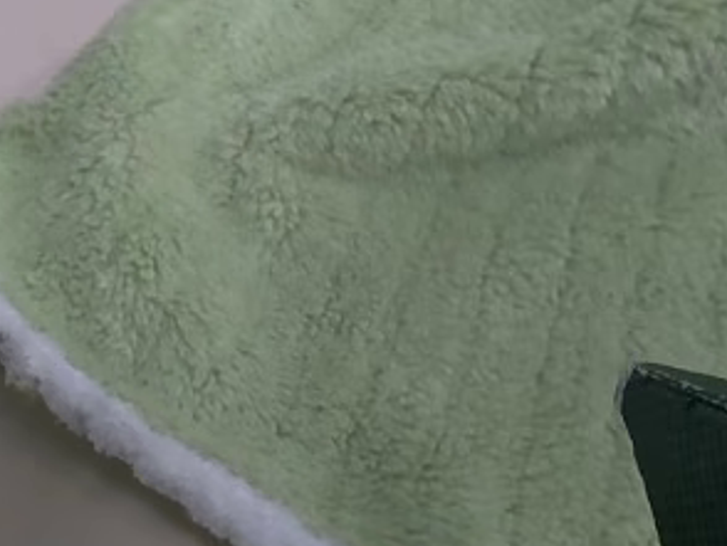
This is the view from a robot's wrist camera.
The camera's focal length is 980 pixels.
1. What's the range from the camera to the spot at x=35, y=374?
5.4 in
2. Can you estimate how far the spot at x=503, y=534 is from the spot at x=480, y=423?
0.7 in
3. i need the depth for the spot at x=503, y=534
5.3 in
